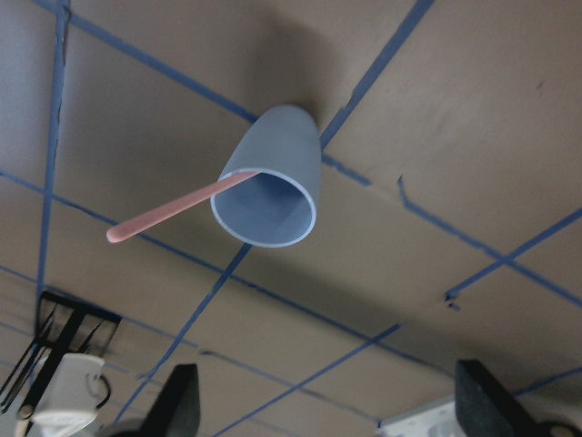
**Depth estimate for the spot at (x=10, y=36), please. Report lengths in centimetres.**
36.3 centimetres.

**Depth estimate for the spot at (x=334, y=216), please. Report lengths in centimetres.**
45.0 centimetres.

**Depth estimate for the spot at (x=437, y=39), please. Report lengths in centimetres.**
30.3 centimetres.

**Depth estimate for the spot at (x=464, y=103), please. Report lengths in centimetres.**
33.4 centimetres.

